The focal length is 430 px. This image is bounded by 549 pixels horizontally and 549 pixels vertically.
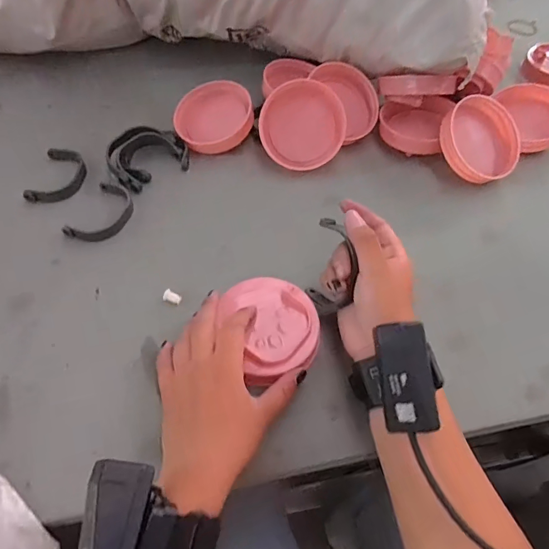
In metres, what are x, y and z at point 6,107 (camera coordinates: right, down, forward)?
(-0.352, -0.220, 0.563)

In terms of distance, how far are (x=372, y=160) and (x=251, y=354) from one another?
0.299 m

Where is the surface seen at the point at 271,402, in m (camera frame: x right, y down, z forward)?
(-0.002, 0.097, 0.325)

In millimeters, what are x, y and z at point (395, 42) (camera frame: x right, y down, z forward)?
(138, -263, 487)

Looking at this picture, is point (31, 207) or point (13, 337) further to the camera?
point (31, 207)

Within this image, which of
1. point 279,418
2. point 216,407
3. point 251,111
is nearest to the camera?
point 216,407

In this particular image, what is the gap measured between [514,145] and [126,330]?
0.472m

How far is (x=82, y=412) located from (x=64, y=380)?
33 mm

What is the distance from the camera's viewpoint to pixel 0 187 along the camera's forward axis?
47.3 cm

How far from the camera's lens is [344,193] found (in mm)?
491

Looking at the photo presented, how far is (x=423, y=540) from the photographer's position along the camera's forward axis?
0.912 ft

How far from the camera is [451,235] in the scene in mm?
466

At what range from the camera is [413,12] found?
0.464 metres

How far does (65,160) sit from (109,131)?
0.066 meters

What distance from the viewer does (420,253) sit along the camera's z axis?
456 mm

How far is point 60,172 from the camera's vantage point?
1.614ft

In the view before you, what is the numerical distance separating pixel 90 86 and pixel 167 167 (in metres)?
0.203

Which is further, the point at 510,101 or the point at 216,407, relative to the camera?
the point at 510,101

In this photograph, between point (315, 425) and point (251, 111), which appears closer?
point (315, 425)

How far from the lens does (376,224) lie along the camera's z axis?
1.172 ft

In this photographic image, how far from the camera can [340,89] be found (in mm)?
507

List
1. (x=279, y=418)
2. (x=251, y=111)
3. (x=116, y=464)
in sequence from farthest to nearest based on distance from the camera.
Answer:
1. (x=251, y=111)
2. (x=279, y=418)
3. (x=116, y=464)

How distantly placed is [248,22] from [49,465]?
0.529 meters
